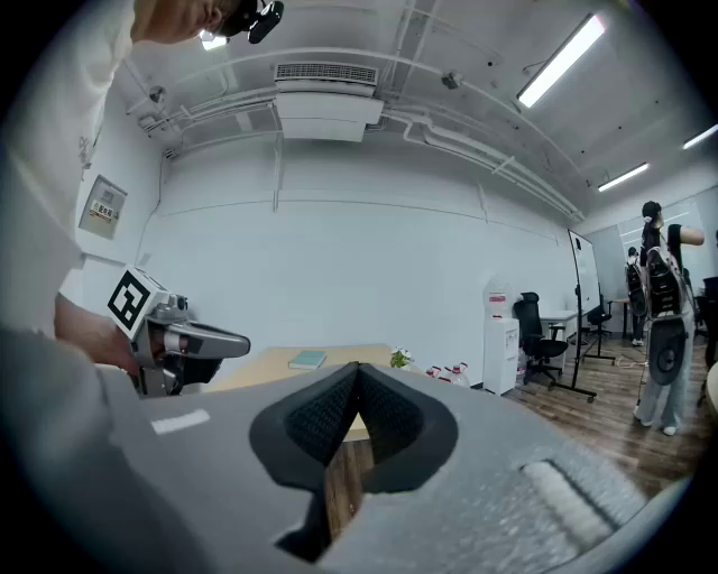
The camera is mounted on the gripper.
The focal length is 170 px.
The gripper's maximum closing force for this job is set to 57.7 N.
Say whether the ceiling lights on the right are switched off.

No, they are lit.

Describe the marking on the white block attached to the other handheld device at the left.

A black-and-white square fiducial marker

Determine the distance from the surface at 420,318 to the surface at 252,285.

around 1.55m

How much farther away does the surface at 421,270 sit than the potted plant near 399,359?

around 0.87m

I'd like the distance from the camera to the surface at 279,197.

around 1.48m

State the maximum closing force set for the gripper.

57.7 N

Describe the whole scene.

A wide fisheye view shows a white-walled room with exposed ceiling pipes, strip lights and a wood-look floor. Dark gripper fingers are in the foreground in front of a light wooden table, and a person at the left holds another gripper-like device. On the right are a water dispenser, black office chairs, a whiteboard and people wearing backpack-like gear.

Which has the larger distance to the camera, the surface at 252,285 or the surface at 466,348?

the surface at 466,348

